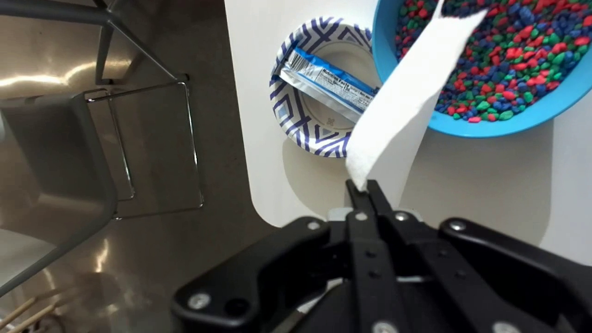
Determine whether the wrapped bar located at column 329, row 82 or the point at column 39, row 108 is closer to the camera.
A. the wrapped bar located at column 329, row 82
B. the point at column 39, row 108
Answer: A
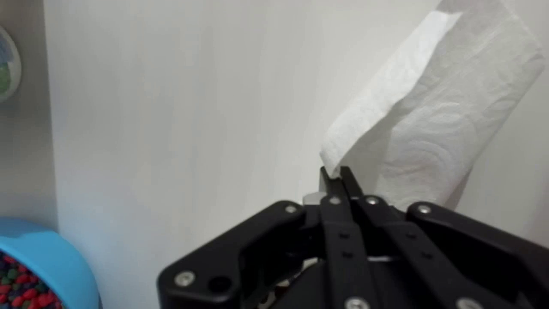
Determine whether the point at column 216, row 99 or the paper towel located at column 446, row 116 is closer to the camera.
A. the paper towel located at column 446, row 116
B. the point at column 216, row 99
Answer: A
